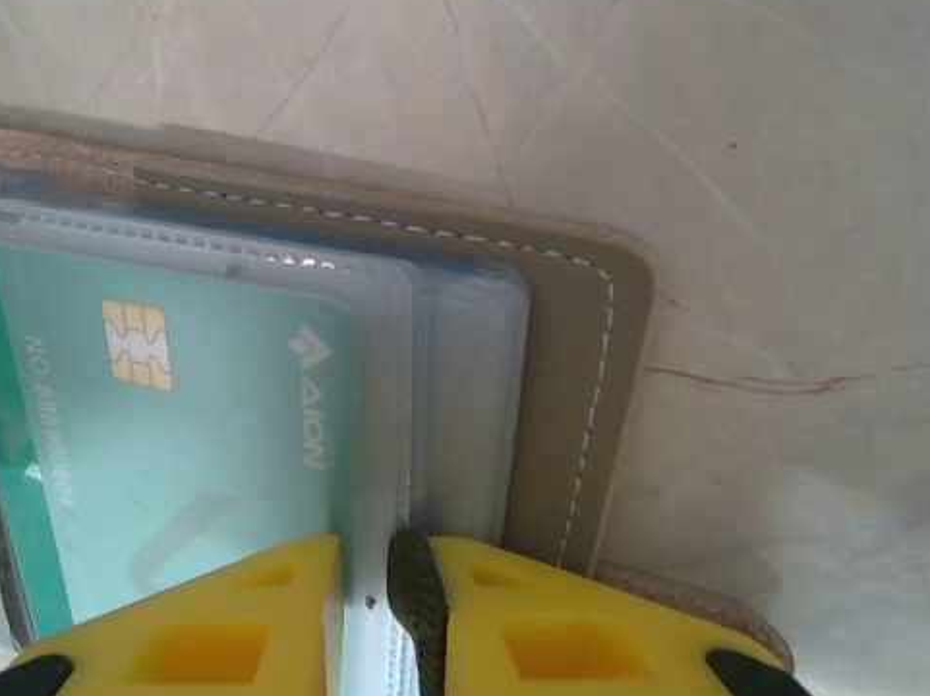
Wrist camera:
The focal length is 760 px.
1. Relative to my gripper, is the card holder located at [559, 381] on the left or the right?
right
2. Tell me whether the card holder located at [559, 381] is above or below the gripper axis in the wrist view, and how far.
up: 2.8 cm
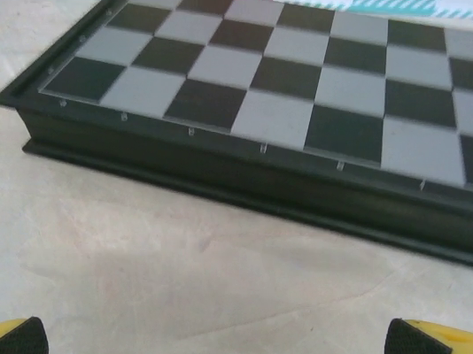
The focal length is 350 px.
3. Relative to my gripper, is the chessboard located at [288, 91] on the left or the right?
right
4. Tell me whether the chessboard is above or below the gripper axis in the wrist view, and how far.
up: 4.3 cm
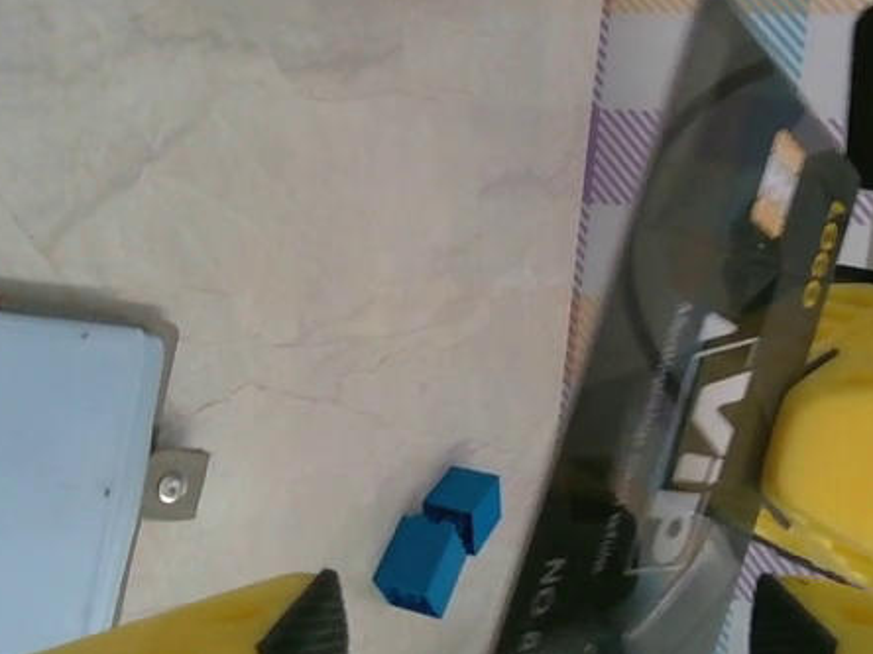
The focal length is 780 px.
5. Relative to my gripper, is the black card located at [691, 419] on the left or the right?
right
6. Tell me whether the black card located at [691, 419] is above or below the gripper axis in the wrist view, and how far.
up: 2.0 cm
